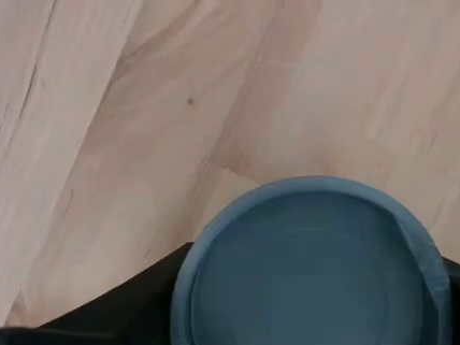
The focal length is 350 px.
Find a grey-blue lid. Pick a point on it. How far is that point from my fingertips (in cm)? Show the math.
Where the fingertips would meet: at (303, 254), depth ≈ 10.9 cm
Grey-blue lid: at (311, 301), depth ≈ 7.9 cm
Ahead = object depth - fingertip depth = 7.9 - 10.9 = -3.0 cm
Right of the fingertips ≈ -0.1 cm
Down from the fingertips ≈ 0.6 cm
Straight-line distance = √(ahead² + right² + down²) = √((-3.0)² + (-0.1)² + 0.6²) = 3.1 cm
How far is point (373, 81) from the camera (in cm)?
13.0
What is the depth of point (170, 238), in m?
0.129
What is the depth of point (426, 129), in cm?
13.1
